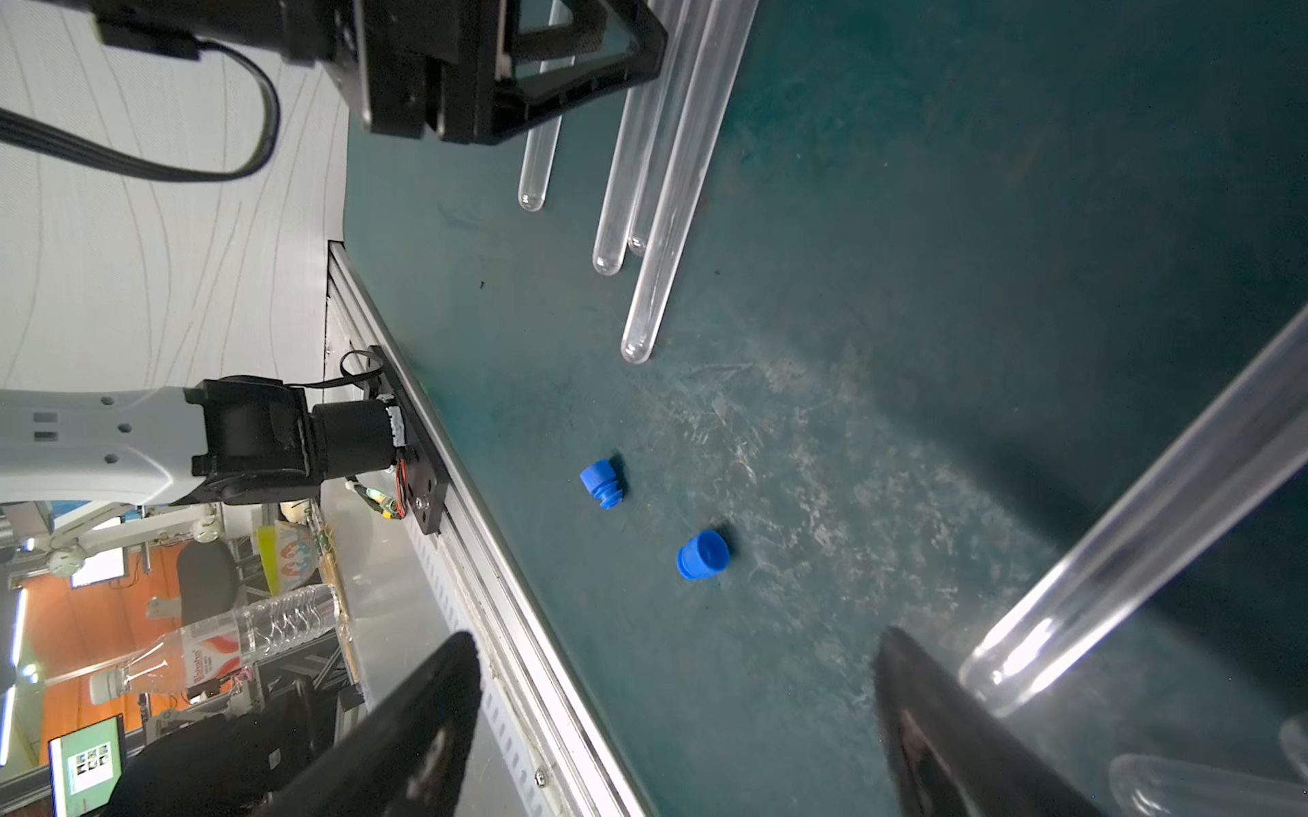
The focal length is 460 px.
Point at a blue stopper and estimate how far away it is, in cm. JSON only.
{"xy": [706, 557], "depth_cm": 17.9}
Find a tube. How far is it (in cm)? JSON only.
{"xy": [1210, 500], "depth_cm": 9.8}
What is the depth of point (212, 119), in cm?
45.2
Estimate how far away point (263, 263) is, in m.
0.538
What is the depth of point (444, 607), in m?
0.393
